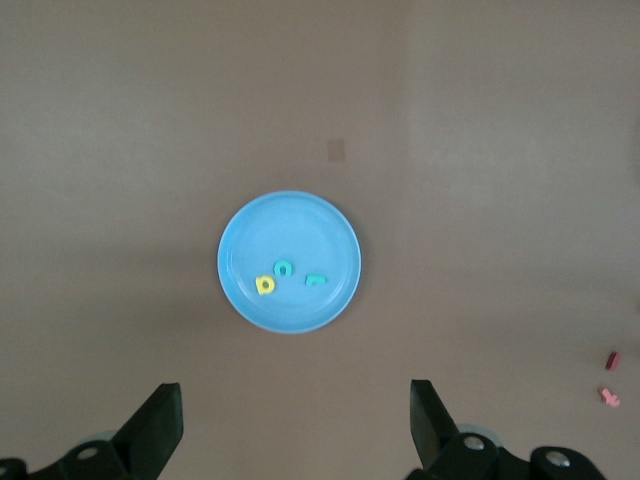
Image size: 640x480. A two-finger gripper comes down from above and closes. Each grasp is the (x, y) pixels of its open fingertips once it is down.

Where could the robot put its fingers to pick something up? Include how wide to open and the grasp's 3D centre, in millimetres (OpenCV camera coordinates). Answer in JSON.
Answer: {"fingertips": [[209, 263], [246, 262]], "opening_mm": 53, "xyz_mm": [-135, 26, 552]}

